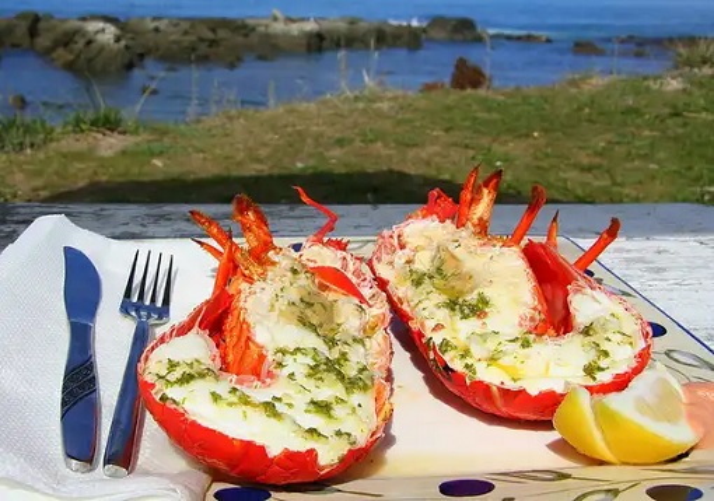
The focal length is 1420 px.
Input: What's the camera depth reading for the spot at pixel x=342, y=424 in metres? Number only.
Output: 0.894
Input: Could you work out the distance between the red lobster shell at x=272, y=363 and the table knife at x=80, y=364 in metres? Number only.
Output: 0.141
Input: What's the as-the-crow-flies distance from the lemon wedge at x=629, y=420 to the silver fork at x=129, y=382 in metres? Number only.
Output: 0.340
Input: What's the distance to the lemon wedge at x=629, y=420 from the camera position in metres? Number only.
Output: 0.889
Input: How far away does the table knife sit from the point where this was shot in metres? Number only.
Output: 0.996
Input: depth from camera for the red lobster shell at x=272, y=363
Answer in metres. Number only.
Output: 0.961
